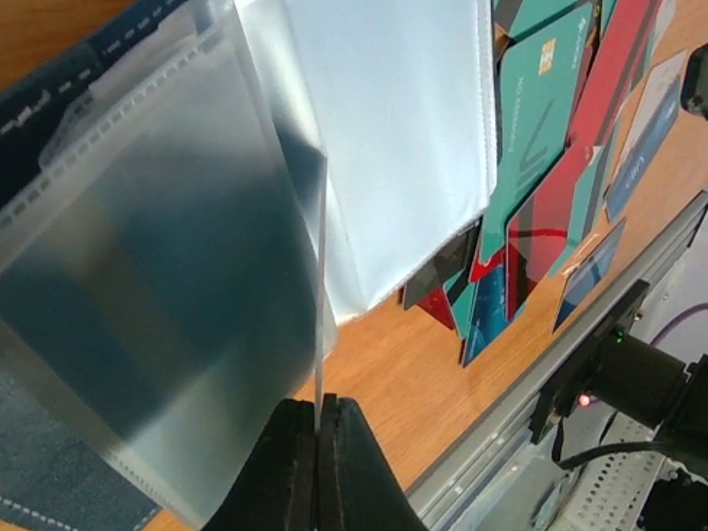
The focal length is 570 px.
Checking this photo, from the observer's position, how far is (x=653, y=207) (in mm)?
466

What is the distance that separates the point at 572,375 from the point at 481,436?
0.125 meters

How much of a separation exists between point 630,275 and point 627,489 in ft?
1.689

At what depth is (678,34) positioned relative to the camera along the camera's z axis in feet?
0.980

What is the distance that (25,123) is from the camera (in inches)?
2.68

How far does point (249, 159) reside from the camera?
93 millimetres

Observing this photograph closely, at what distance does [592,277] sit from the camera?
40.8cm

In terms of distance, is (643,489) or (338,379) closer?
(338,379)

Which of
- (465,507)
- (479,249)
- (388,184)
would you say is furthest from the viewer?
(465,507)

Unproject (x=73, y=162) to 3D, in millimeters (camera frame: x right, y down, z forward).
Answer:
(-33, -12, 64)

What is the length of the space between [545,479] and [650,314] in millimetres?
270

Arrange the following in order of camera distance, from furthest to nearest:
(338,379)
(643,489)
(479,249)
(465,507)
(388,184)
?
1. (643,489)
2. (465,507)
3. (479,249)
4. (338,379)
5. (388,184)

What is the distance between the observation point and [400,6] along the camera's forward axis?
0.109m

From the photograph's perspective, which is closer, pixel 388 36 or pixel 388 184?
pixel 388 36

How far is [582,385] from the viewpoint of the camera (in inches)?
19.28

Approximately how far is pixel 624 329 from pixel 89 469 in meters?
0.487

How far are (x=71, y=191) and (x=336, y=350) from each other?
0.123 metres

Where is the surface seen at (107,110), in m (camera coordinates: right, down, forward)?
(-0.031, -0.019, 0.068)

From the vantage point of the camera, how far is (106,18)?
0.079m

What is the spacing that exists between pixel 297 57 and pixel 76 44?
0.125 feet

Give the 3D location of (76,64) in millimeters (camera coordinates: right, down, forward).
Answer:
(-37, -27, 71)

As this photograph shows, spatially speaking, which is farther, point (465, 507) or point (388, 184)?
point (465, 507)

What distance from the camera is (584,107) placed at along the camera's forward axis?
0.232 m
